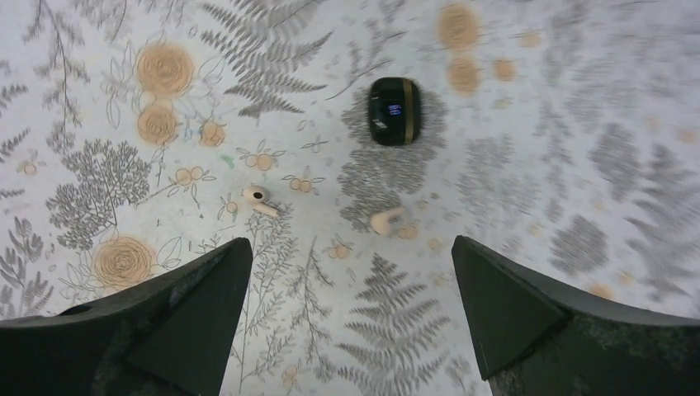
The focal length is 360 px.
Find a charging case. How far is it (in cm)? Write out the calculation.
Location: (394, 95)
Edges: (394, 77), (394, 145)
Apparent size = 145 − 77 = 68 px
Actual size ≈ 5.2 cm
Depth = focal length × actual size ÷ apparent size = 360 × 5.2 ÷ 68 = 27.5 cm
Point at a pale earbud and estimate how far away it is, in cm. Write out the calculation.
Location: (253, 193)
Edges: (250, 186), (266, 214)
Apparent size = √((266 − 250)² + (214 − 186)²) = 32 px
Actual size ≈ 2.5 cm
Depth = focal length × actual size ÷ apparent size = 360 × 2.5 ÷ 32 = 28.1 cm
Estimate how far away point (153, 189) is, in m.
0.265
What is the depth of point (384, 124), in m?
0.274
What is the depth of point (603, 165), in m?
0.335
